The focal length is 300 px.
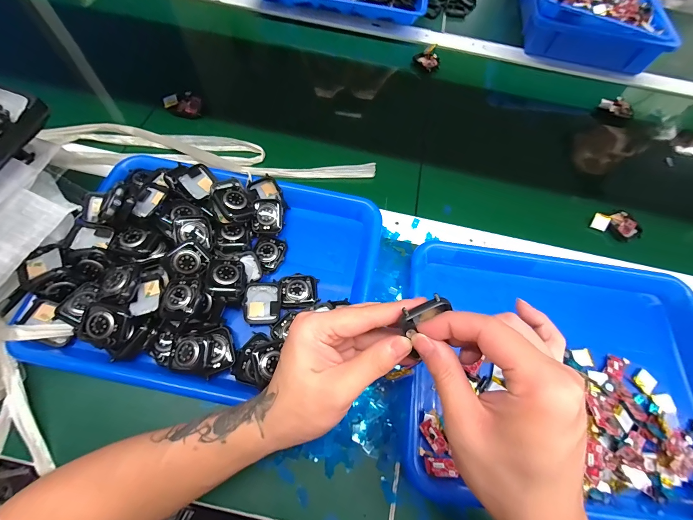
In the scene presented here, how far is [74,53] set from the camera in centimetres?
75.3

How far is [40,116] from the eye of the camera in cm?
27.9

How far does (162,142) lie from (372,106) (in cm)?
79.6

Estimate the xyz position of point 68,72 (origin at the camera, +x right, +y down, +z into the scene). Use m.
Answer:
(-0.702, -0.473, 0.761)

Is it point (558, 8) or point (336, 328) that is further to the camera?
point (558, 8)

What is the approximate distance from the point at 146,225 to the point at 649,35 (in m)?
0.829

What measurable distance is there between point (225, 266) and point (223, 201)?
7.5cm

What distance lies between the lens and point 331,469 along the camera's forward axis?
282 millimetres

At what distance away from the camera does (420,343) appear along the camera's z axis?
19.3cm

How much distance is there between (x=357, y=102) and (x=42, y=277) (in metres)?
0.971

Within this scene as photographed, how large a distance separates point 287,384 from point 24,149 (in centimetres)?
35.1

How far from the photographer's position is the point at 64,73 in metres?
0.758

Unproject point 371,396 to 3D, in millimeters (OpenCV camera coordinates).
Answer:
(26, 140, 308)

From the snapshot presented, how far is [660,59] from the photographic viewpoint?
0.796 m

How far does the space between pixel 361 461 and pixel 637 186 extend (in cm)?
148.8

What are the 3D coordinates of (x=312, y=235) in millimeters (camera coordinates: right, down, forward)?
(-42, -31, 379)

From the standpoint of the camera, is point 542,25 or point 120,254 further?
point 542,25

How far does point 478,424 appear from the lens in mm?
164

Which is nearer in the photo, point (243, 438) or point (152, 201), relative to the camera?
point (243, 438)

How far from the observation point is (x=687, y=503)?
0.882 feet

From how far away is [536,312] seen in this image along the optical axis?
21.2 cm

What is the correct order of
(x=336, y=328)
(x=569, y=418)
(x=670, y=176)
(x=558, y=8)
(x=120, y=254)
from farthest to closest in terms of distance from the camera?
(x=670, y=176) > (x=558, y=8) > (x=120, y=254) > (x=336, y=328) > (x=569, y=418)

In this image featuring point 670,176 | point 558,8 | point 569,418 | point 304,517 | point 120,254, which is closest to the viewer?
point 569,418
